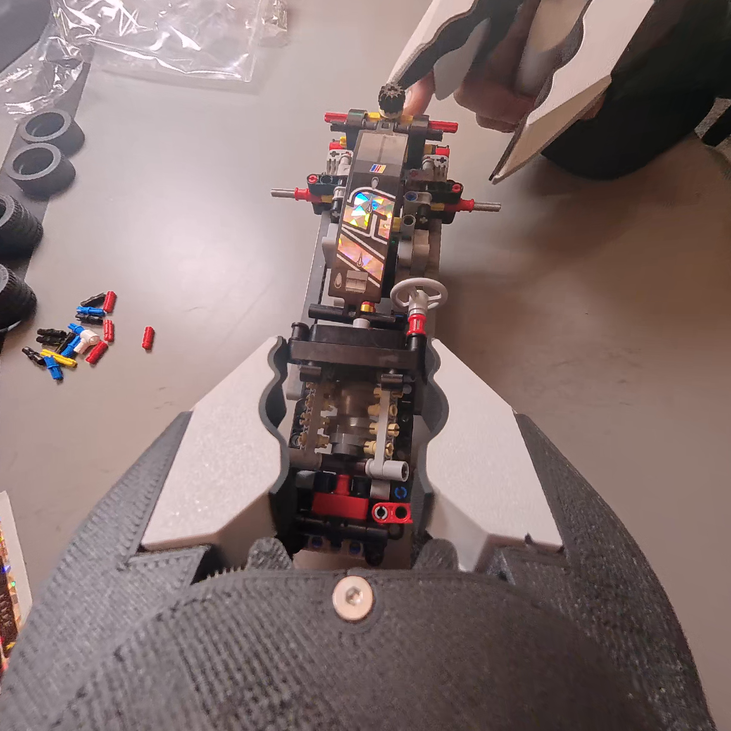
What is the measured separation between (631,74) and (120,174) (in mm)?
408

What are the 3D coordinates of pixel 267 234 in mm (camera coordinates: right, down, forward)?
(-77, -101, 258)

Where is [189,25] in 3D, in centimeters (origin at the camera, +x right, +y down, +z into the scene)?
(-17.6, -33.7, 33.2)

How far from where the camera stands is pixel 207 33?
0.33 meters

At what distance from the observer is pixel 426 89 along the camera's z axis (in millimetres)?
198

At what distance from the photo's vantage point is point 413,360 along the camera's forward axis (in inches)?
5.07

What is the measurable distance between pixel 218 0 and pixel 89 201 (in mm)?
256

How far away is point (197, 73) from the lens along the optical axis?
31.5cm

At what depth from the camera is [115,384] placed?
20.8 cm

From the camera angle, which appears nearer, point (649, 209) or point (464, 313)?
point (464, 313)

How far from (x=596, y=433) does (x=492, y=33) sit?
242 millimetres

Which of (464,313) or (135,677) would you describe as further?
(464,313)

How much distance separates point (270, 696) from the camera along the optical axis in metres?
0.04

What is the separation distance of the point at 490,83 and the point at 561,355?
18.5 centimetres

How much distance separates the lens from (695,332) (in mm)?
240

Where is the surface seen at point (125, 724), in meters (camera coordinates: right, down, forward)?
(-0.028, 0.042, 0.037)

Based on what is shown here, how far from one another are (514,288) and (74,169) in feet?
1.21

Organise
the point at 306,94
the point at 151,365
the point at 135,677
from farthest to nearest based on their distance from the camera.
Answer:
the point at 306,94
the point at 151,365
the point at 135,677

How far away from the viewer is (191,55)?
1.070 ft

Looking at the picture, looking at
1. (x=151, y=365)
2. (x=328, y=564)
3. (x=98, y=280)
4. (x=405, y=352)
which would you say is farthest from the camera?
(x=98, y=280)

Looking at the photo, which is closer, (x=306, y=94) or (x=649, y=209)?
(x=649, y=209)

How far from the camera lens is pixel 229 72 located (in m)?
0.32

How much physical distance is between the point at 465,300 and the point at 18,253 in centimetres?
33.0
